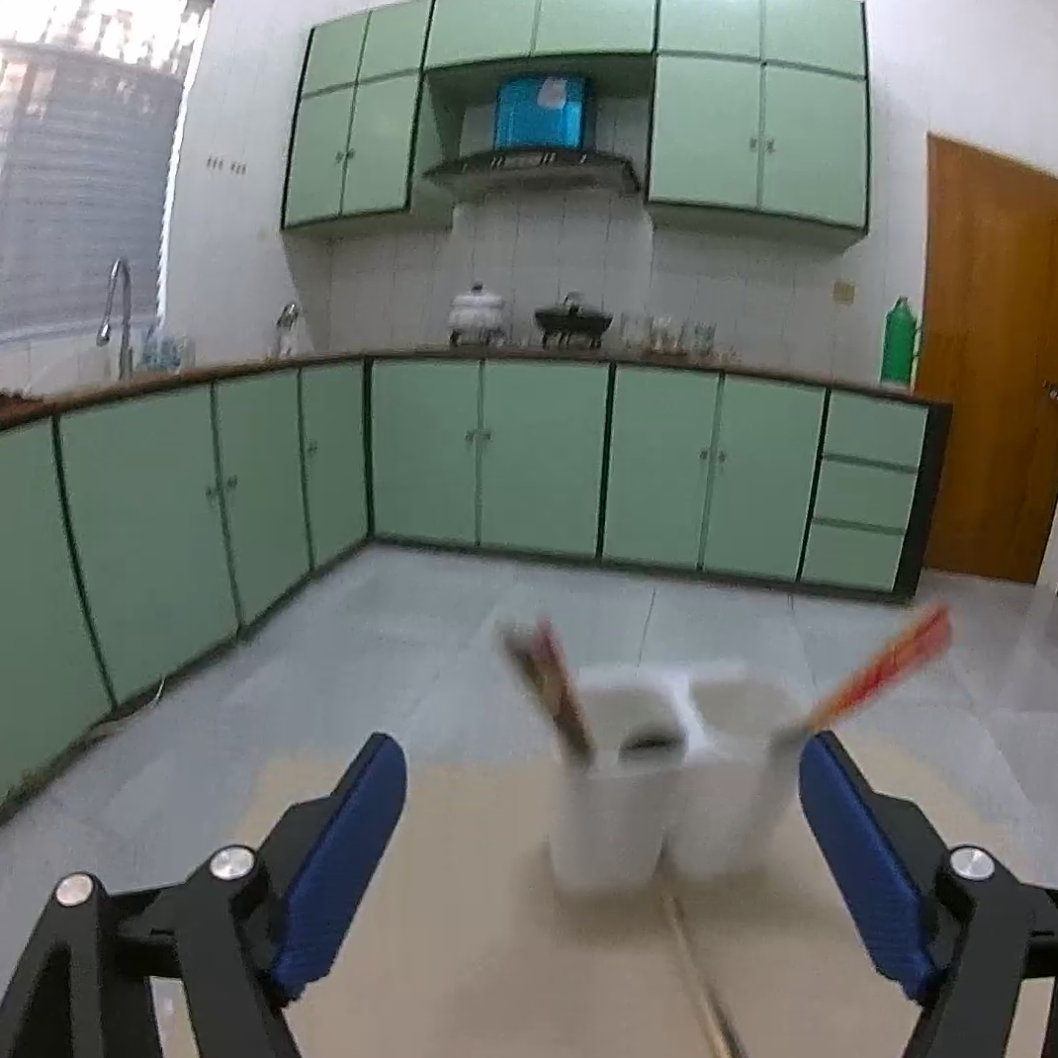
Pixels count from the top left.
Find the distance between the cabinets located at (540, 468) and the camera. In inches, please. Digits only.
83.8
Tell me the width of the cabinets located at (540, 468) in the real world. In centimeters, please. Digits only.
44.4
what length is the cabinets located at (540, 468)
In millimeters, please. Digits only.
699
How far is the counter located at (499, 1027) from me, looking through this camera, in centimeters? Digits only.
25.0
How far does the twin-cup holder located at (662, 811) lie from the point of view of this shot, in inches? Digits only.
12.3
